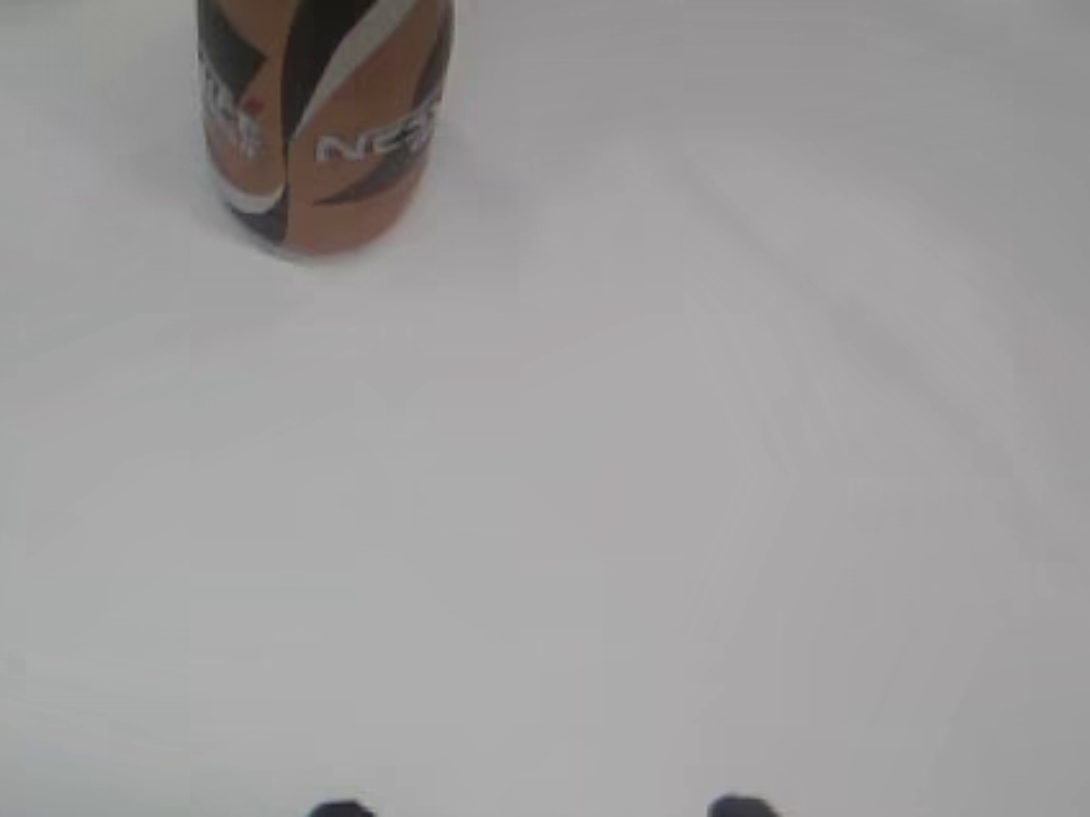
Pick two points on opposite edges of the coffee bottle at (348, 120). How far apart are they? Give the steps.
Actual size: about 5.6 cm
Endpoints: (201, 120), (435, 120)
Size in pixels = 435 - 201 = 234 px
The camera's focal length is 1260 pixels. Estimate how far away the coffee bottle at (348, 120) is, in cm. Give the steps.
Distance from the camera = focal length * actual size / size in pixels = 1260 * 5.6 / 234 = 30.2 cm
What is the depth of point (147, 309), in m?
0.335
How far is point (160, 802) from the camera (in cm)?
31.2
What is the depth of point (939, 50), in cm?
40.4
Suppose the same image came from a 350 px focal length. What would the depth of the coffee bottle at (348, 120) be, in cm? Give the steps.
Distance from the camera = focal length * actual size / size in pixels = 350 * 5.6 / 234 = 8.4 cm
